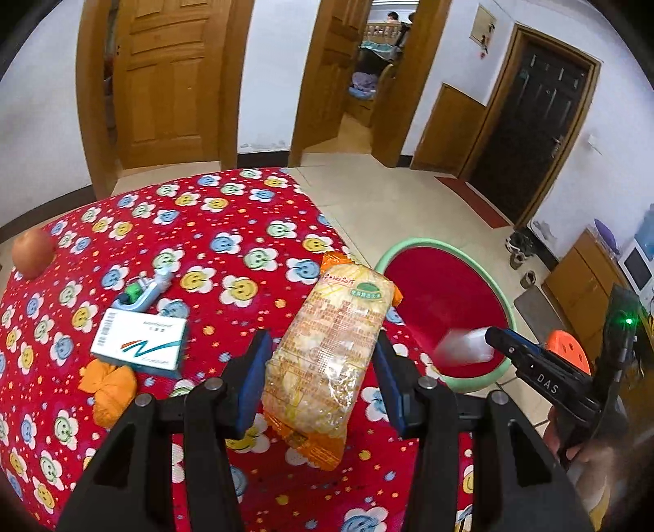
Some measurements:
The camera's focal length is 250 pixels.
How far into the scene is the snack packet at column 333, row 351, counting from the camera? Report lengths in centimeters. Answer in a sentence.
The camera sees the snack packet at column 333, row 351 at a depth of 10.1 cm.
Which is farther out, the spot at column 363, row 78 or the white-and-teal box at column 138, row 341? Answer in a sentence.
Given the spot at column 363, row 78 and the white-and-teal box at column 138, row 341, the farther one from the lens is the spot at column 363, row 78.
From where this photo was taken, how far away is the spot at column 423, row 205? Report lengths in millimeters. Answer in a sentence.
The depth of the spot at column 423, row 205 is 1656 mm.
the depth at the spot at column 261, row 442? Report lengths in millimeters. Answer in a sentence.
The estimated depth of the spot at column 261, row 442 from the camera is 151 mm.
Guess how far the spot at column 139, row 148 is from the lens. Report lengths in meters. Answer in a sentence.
Looking through the camera, the spot at column 139, row 148 is about 1.229 m away.
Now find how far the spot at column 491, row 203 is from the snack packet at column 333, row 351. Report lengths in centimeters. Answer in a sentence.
Going straight from the snack packet at column 333, row 351 to the spot at column 491, row 203 covers 274.4 cm.
